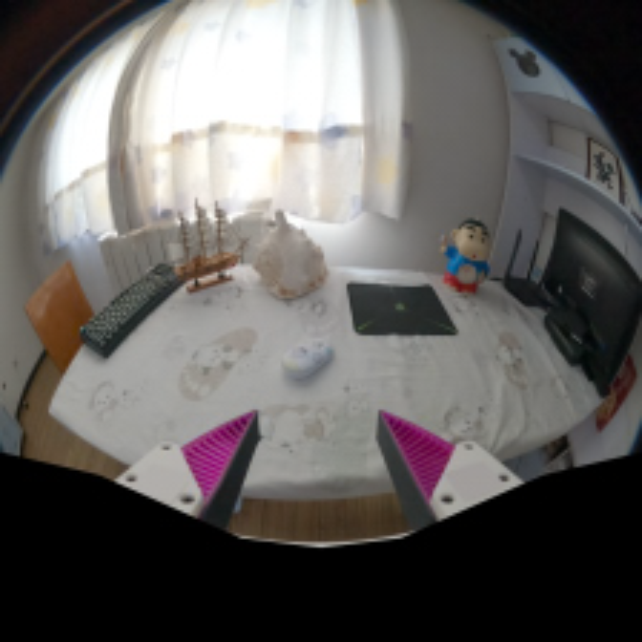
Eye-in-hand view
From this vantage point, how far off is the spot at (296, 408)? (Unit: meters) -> 0.366 meters.
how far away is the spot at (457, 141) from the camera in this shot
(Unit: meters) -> 0.642 meters.
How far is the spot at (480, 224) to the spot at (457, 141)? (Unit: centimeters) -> 41.3 centimeters.
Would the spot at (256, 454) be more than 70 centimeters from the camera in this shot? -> Nope.
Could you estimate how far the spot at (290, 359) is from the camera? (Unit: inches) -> 16.2 inches.
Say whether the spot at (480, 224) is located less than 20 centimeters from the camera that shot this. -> Nope.
